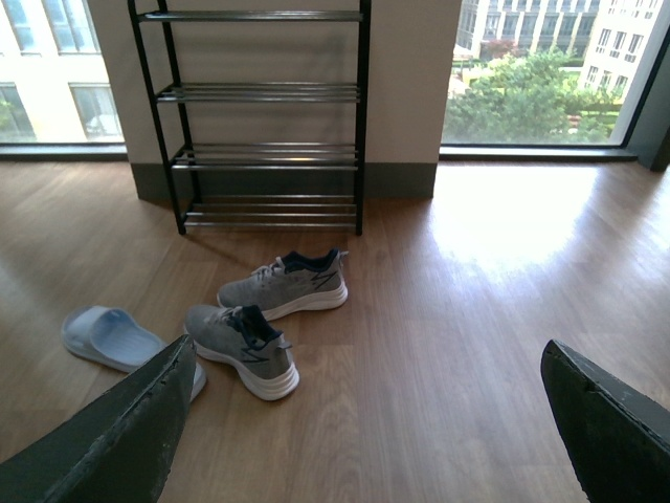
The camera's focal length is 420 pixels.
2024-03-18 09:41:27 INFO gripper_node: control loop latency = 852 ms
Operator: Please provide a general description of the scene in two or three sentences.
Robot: The photograph shows an indoor space with footwear lying in front of an empty black rack that stands against a wall. Large windows on either side of the wall admit daylight and offer a view of buildings and greenery. Two dark gripper fingers extend into the view from the lower corners.
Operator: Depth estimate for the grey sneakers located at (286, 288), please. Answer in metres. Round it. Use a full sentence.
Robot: The camera sees the grey sneakers located at (286, 288) at a depth of 0.8 m.
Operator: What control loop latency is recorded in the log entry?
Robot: The recorded control loop latency is 852 ms.
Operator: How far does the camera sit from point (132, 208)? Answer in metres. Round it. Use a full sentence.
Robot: Point (132, 208) lies at roughly 1.3 m from the camera.
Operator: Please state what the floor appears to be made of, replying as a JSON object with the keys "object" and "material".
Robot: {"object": "floor", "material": "wood or wood-effect laminate"}
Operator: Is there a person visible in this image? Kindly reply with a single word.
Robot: No
